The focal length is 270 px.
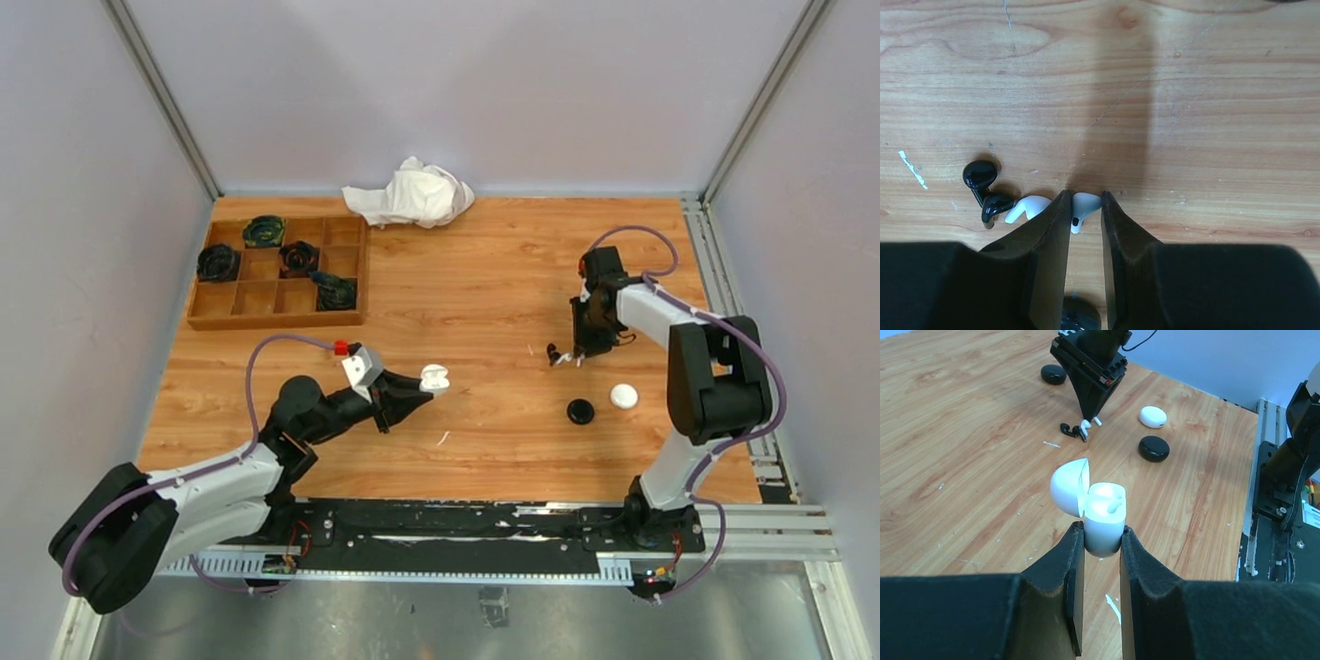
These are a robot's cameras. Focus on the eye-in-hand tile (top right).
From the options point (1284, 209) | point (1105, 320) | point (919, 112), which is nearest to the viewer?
point (919, 112)

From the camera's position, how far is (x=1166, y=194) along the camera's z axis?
0.485 ft

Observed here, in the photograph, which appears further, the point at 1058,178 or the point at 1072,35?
the point at 1058,178

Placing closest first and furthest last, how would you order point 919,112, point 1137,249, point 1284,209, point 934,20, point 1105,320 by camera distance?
1. point 1137,249
2. point 934,20
3. point 919,112
4. point 1284,209
5. point 1105,320

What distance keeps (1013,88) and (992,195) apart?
0.200 ft

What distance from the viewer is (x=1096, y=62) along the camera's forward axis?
0.368ft

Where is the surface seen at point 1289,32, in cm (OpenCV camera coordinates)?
(7.4, -5.1, 10.3)

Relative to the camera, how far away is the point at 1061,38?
0.108 m

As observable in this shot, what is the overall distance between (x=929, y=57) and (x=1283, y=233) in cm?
20.9

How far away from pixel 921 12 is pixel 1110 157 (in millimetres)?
101

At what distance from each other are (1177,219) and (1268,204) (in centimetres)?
5.0

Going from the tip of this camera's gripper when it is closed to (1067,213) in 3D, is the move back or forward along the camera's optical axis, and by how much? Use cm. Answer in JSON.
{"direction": "back", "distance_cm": 2.2}

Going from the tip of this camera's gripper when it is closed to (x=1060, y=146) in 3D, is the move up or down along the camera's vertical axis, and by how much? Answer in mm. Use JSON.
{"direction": "up", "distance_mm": 28}

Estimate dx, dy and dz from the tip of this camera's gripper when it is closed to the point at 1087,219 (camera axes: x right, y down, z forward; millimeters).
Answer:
(0, 14, 12)

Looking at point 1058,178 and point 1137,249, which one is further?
point 1058,178

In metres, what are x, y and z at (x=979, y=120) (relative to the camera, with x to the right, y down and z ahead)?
(-0.057, -0.021, 0.129)

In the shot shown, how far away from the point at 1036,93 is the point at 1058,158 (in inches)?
1.38

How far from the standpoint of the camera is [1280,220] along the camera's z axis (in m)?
0.154

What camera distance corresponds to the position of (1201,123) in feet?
0.409

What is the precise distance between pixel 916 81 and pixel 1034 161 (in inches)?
2.54

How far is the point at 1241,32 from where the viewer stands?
0.339 ft

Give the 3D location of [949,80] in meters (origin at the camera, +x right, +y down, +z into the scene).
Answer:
(-0.067, -0.037, 0.119)

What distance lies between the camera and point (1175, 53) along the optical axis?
0.357 feet

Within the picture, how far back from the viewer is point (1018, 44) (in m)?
0.110

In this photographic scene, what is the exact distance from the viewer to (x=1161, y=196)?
14.9 cm

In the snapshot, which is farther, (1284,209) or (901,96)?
(1284,209)

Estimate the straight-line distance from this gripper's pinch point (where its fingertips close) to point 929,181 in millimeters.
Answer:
90
